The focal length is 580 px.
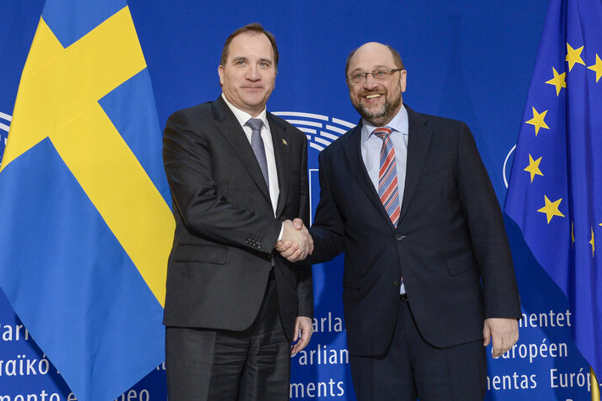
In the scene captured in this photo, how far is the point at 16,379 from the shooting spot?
297cm

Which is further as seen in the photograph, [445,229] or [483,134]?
[483,134]

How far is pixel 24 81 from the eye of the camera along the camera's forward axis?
7.83 ft

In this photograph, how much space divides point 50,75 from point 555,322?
2.93 meters

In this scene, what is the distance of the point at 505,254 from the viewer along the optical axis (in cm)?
211

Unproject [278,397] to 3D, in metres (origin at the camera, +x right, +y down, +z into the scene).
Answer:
(-0.08, 0.72, 2.13)

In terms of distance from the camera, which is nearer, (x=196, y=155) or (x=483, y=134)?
(x=196, y=155)

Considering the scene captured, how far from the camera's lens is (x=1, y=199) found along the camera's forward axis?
2330 millimetres

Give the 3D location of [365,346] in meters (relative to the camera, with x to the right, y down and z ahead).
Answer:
(0.24, 0.54, 2.16)

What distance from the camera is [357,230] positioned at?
225 cm

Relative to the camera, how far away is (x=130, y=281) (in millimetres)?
2459

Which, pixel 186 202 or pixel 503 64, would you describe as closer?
pixel 186 202

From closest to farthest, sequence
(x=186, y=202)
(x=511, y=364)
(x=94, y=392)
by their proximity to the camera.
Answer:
(x=186, y=202), (x=94, y=392), (x=511, y=364)

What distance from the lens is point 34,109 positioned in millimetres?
2380

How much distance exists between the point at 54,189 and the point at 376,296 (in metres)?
1.37

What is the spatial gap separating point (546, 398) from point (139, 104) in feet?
8.98

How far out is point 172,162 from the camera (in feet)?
6.93

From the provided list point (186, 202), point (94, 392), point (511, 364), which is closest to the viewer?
point (186, 202)

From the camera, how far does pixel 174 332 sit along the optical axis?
204 cm

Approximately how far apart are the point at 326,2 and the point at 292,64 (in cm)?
42

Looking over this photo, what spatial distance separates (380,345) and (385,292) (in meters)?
0.19

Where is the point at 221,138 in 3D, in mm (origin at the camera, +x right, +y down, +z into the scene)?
(-290, -223, 2111)

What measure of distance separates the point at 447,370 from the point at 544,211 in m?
1.10
